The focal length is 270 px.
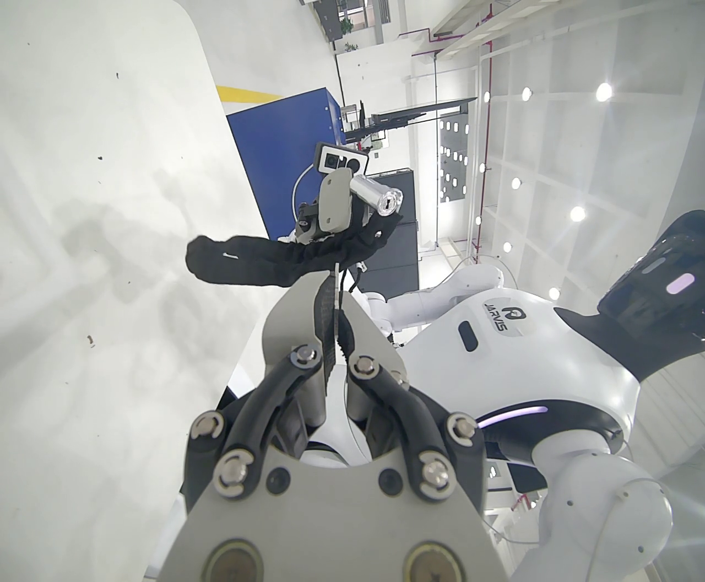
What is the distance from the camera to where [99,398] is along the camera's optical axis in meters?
0.240

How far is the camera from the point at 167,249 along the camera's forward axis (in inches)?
13.98

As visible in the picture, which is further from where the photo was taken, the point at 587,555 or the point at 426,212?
the point at 426,212

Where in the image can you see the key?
[335,278]

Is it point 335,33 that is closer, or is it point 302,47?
point 302,47

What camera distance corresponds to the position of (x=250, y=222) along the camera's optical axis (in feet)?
2.061

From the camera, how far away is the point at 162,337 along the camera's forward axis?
1.074 feet

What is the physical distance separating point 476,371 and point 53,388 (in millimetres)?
489

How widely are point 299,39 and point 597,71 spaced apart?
168.34 inches

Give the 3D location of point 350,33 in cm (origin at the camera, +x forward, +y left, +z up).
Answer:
(541.0, -26.7, 567.5)

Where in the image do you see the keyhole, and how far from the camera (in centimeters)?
(389, 203), 21.9 centimeters

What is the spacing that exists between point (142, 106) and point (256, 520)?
19.19 inches

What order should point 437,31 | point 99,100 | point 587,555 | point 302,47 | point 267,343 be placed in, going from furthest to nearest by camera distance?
point 437,31
point 302,47
point 99,100
point 587,555
point 267,343

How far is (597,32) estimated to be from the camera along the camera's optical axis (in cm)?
294.6

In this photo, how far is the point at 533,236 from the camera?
16.860ft

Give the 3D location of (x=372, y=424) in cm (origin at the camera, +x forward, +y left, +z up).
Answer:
(8.6, -1.1, -4.2)

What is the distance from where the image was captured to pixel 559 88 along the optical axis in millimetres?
3794

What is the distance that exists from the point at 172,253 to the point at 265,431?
1.239 ft

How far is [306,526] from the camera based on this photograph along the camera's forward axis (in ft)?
0.169
